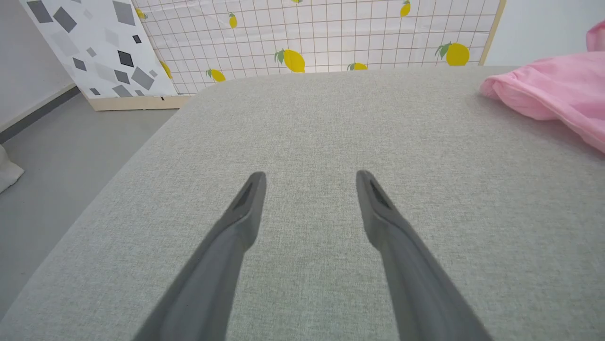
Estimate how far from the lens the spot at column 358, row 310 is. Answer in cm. The camera is 14.0 centimetres from the spot at column 358, row 310.
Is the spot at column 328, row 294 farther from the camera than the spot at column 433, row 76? no
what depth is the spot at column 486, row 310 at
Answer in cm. 13.0 centimetres, roughly.
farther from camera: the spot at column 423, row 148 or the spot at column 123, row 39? The more distant is the spot at column 123, row 39.
